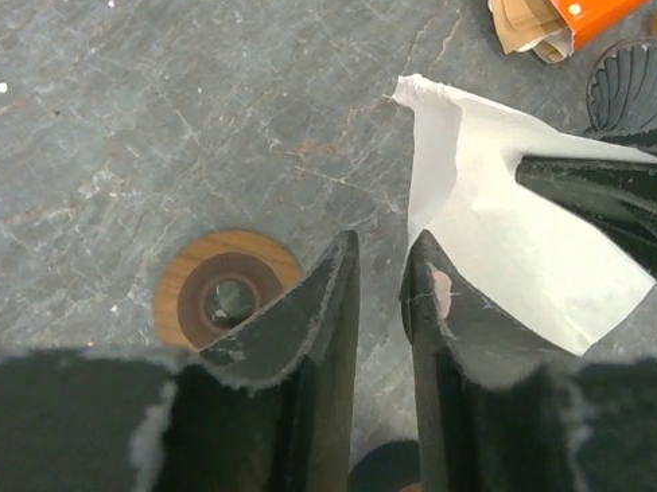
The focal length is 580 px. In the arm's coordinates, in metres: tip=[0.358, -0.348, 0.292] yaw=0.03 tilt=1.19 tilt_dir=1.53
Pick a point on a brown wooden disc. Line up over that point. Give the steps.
Brown wooden disc: pixel (240, 257)
Going straight down, the gripper lands at: (324, 311)
Error right in the picture ≈ -0.058 m
Error up in the picture ≈ 0.035 m
Picture right, in the arm's axes = (cos(yaw), sin(yaw)) = (cos(0.03), sin(0.03)) = (1.000, 0.030)
Picture up, in the arm's axes = (-sin(yaw), cos(yaw)) = (-0.030, 1.000)
Move = error right * picture right + error up * picture up = -0.058 * (1.000, 0.030) + 0.035 * (-0.030, 1.000) = (-0.059, 0.033) m
New position = tip + move = (0.358, -0.348) + (-0.059, 0.033) = (0.299, -0.315) m
Length of the move = sqrt((-0.059)^2 + 0.033^2) = 0.068 m
Already lined up (within 0.02 m)? 0.068 >= 0.02, so no
